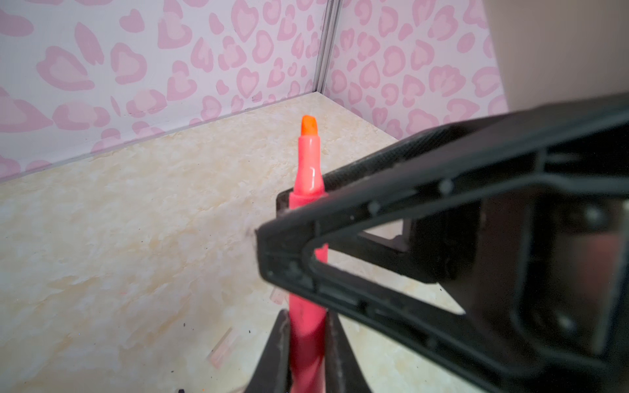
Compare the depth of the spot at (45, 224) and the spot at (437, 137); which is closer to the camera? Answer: The spot at (437, 137), I think.
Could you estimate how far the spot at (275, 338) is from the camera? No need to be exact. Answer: That's 3 inches.
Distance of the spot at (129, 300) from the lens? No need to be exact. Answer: 11 inches.
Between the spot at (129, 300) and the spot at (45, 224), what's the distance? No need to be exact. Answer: Estimated: 7 inches.
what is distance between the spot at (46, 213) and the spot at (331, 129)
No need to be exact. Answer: It comes to 23 inches.
